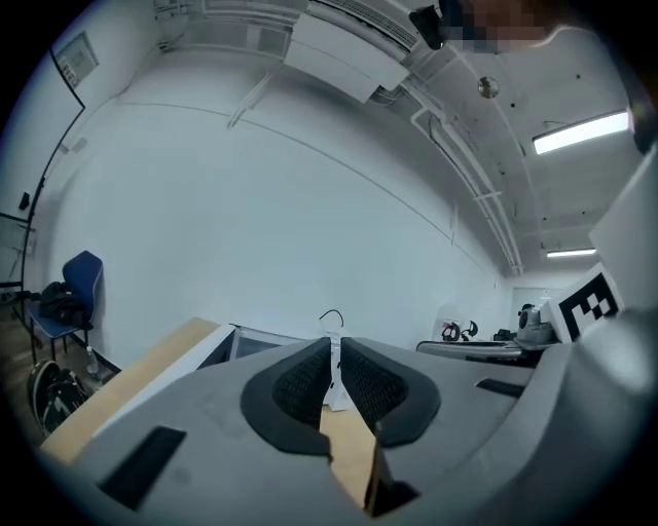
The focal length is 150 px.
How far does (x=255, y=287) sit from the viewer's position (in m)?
0.828

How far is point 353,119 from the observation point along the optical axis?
1161 mm

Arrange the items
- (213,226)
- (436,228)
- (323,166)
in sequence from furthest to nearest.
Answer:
(436,228) → (323,166) → (213,226)

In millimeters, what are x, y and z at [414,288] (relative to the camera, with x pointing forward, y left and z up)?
(1349, -784, -252)

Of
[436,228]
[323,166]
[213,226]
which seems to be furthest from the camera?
[436,228]

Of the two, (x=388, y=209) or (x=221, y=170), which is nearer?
(x=221, y=170)

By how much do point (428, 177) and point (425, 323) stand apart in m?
1.681

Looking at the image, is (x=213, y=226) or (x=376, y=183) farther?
(x=376, y=183)

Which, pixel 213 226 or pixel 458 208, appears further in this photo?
pixel 458 208

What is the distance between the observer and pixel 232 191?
2.568ft

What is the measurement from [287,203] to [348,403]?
1.020 m

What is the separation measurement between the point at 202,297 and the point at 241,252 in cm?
34.3

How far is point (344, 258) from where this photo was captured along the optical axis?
1.062 metres

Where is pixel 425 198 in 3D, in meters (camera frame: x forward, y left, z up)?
(1.491, -1.029, 0.693)

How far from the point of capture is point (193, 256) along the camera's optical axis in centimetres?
69.3

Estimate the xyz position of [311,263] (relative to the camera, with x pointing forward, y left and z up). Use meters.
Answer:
(0.964, 0.129, -0.013)

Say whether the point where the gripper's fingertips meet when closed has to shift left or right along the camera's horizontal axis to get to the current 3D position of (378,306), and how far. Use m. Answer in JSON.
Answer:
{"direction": "right", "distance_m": 0.364}

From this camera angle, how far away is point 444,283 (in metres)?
1.582

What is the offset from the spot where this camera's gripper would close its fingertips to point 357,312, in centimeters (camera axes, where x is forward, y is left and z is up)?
(97.8, -17.9, -32.1)

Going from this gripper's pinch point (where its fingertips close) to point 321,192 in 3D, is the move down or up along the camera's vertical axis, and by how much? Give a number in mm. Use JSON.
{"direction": "up", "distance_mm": 527}

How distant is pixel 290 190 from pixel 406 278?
1.178 meters

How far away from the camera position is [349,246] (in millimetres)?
1078

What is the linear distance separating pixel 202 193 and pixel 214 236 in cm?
28.0

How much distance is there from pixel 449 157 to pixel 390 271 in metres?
1.391

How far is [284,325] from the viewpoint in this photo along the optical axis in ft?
2.894

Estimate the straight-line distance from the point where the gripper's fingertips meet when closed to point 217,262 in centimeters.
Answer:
90.6

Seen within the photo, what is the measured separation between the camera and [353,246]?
1.093 metres
